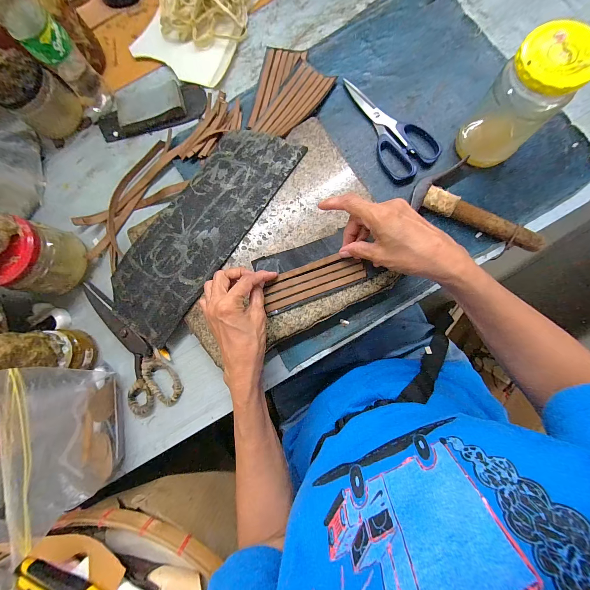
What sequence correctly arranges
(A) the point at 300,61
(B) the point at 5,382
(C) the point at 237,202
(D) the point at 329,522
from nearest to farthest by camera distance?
(D) the point at 329,522 → (B) the point at 5,382 → (C) the point at 237,202 → (A) the point at 300,61

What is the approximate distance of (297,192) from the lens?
1.177 feet

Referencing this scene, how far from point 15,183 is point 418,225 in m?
0.572

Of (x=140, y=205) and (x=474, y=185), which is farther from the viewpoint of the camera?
(x=140, y=205)

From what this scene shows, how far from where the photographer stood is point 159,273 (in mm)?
359

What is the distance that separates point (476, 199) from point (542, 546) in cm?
36.6

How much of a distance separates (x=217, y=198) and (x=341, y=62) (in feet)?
0.946

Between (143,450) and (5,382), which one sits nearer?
(5,382)

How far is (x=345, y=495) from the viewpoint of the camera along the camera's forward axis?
8.69 inches

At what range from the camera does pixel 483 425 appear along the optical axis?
291mm

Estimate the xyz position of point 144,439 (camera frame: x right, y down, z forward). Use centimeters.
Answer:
(-21.3, 20.6, 36.4)

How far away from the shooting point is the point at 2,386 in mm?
248

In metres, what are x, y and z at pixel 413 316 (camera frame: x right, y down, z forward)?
(0.216, 0.040, 0.464)

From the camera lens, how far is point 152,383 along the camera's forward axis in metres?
0.366

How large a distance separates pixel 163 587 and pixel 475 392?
18.43 inches

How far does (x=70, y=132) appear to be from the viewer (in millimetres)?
430

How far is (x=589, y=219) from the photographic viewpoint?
0.862 meters

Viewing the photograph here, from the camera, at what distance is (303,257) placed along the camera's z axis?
347 millimetres

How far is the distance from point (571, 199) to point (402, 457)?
40.0cm

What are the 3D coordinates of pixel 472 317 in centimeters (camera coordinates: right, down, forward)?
(18.9, 2.4, 27.2)

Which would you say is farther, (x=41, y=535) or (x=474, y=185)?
(x=474, y=185)

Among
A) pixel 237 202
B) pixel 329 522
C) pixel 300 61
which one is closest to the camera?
pixel 329 522

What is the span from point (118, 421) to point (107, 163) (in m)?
0.405
